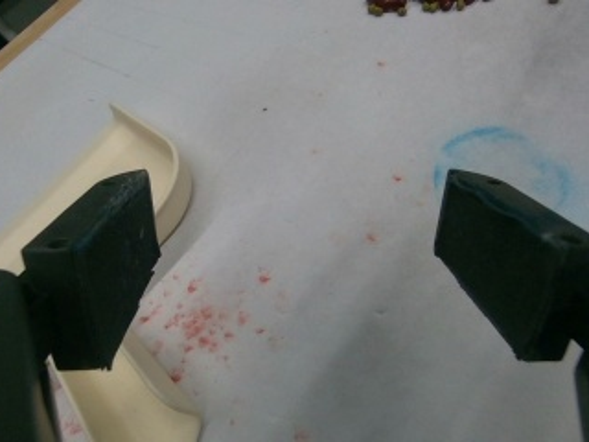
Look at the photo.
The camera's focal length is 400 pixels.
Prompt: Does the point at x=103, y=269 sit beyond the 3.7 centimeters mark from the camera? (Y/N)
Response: Y

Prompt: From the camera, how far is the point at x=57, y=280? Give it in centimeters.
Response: 7.2 centimeters

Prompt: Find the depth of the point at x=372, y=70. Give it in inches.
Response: 8.0 inches

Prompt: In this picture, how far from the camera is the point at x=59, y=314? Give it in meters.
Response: 0.074 meters

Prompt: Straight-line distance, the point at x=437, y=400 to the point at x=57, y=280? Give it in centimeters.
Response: 11.1 centimeters

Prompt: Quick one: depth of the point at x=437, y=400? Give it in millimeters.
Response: 124 millimeters

